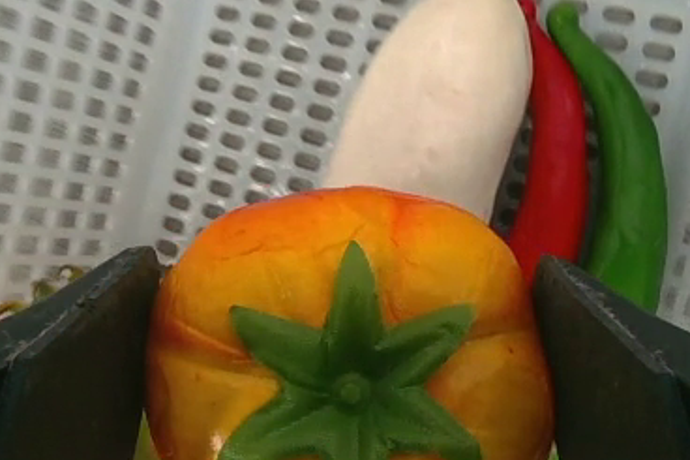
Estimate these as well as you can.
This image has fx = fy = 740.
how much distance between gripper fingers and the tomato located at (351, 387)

The fingertips are 4.2 centimeters from the tomato located at (351, 387).

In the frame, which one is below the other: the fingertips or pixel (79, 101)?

The fingertips appear below pixel (79, 101) in the frame.

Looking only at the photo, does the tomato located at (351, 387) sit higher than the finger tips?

No.

